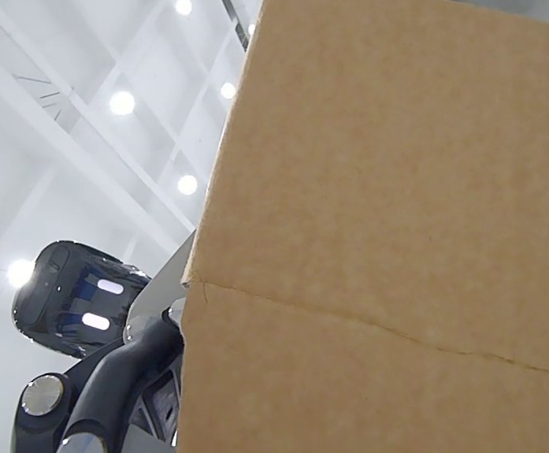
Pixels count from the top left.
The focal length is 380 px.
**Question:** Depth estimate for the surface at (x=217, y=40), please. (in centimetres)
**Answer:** about 637.3 centimetres

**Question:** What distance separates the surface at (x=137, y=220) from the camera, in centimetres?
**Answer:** about 485.2 centimetres

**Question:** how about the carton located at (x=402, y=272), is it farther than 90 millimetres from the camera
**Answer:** no

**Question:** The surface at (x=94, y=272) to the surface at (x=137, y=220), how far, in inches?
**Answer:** about 181.5 inches

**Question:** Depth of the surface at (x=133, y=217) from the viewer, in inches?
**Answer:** about 189.4 inches

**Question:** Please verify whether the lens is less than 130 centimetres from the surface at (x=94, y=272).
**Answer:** yes

